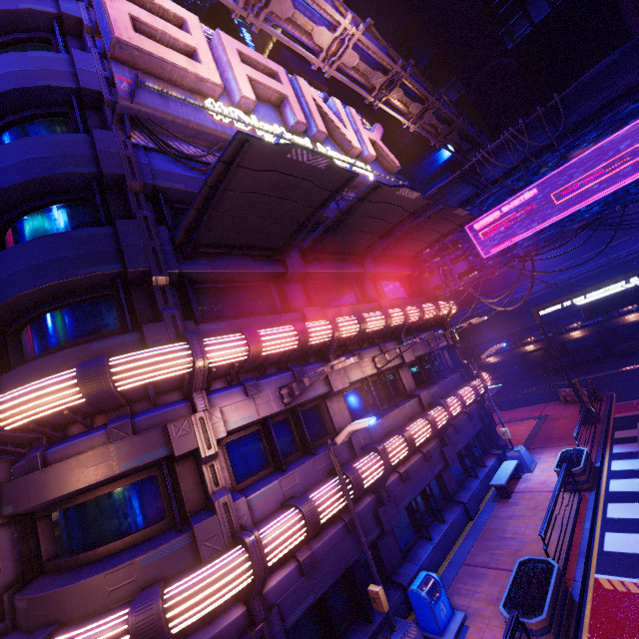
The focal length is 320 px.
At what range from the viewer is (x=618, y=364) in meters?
29.2

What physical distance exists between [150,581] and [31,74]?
1336cm

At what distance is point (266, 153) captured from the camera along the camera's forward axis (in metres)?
7.33

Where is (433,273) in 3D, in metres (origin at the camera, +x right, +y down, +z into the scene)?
(9.17, -3.73, 25.64)

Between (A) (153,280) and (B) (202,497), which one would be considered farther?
(A) (153,280)

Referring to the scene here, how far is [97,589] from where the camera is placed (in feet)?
20.7

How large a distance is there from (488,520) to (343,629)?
7408 millimetres

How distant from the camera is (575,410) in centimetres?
2127

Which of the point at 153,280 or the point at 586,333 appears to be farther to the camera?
the point at 586,333

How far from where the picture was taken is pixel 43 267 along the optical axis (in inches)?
304

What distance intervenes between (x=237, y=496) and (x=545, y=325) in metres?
43.9

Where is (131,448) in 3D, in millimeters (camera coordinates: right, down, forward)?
(-4126, 2834, 7004)

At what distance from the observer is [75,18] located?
10.1 metres

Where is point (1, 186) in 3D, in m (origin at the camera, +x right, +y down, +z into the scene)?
(-8.16, -3.42, 8.20)

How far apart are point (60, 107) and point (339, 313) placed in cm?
1110

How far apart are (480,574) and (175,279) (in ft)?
43.4

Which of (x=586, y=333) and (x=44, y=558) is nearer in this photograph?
(x=44, y=558)

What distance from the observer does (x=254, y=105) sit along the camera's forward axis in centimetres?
1220

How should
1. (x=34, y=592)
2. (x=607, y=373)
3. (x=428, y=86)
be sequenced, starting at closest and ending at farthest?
(x=34, y=592)
(x=428, y=86)
(x=607, y=373)

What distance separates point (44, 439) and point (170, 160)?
28.7 feet

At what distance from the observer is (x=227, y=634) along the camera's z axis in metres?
6.70

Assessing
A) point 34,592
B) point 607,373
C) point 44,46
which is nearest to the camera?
point 34,592

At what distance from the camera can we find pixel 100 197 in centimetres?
903
